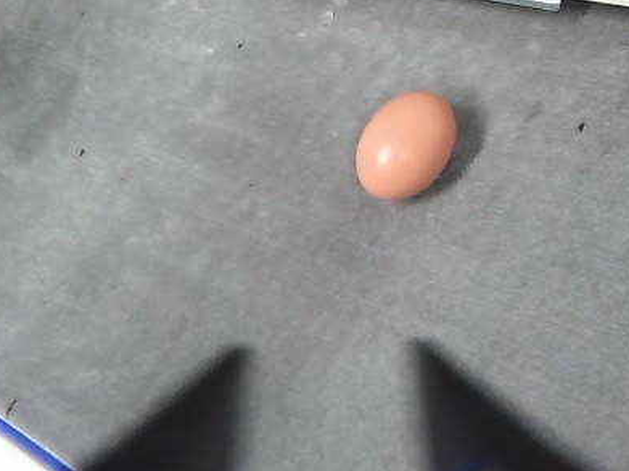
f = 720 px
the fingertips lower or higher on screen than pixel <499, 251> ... lower
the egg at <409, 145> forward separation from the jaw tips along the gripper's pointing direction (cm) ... 21.9
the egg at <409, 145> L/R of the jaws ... right
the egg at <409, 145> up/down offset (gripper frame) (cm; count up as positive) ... -3.1
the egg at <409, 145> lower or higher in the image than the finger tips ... higher
